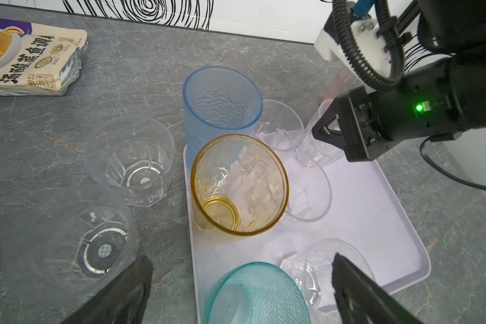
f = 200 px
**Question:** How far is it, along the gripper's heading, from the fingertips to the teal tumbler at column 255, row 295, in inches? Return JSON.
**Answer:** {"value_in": 1.0}

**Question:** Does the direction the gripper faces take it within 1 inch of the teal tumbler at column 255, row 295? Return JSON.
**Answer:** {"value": false}

